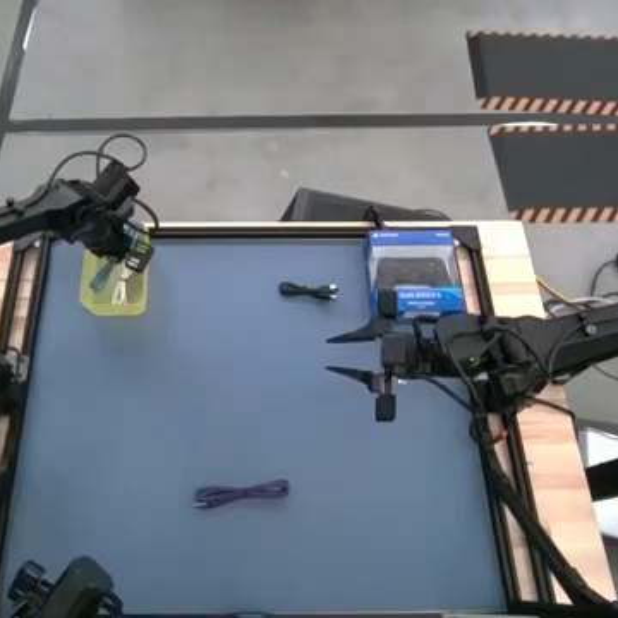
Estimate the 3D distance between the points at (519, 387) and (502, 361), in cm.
23.2
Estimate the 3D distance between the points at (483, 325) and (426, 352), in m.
0.092
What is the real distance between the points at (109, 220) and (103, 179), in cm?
8.8
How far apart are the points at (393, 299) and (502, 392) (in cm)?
31.1
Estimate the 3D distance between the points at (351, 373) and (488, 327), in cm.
19.1
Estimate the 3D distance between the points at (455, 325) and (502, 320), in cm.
5.6
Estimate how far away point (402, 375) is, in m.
0.696
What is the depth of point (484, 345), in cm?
65.8
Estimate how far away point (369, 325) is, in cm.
76.6
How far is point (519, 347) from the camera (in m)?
0.723
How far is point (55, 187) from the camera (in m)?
0.831
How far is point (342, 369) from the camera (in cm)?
77.6
